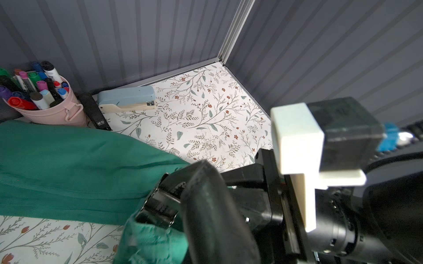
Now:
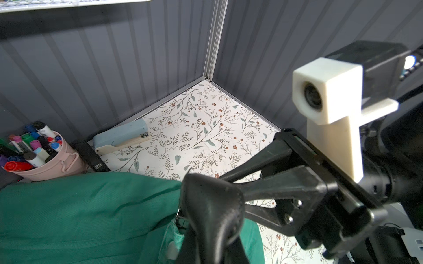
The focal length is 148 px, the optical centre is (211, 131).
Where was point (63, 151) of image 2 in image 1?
[69, 100]
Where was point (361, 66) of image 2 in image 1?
moved
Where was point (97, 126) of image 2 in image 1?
[103, 82]
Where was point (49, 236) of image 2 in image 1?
[44, 180]
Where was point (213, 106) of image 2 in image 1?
[222, 91]
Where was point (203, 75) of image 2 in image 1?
[218, 56]
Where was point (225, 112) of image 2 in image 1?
[232, 100]
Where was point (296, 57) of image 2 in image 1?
[316, 62]
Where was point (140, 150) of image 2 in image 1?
[144, 117]
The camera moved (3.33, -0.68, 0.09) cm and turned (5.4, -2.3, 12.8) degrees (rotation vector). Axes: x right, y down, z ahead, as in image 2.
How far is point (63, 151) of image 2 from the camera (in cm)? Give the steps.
Match in image 1: (69, 100)
Lens distortion: small
With the camera's turn undone = (69, 100) rotated by (-5.4, 2.3, -12.8) degrees = (79, 145)
Disparity in x = 79 - 63 = 16 px
Pixels from centre = 79 - 211 = -132 px
Depth = (focal length * move right - pixels from centre * move ahead) / disparity = (148 * 3.33 - (-132) * 0.09) / 16 = (492.84 - (-11.88)) / 16 = 504.72 / 16 = 31.5 cm
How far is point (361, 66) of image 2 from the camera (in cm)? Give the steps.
Match in image 1: it moved, so can't triangulate
Estimated depth: about 7.6 cm
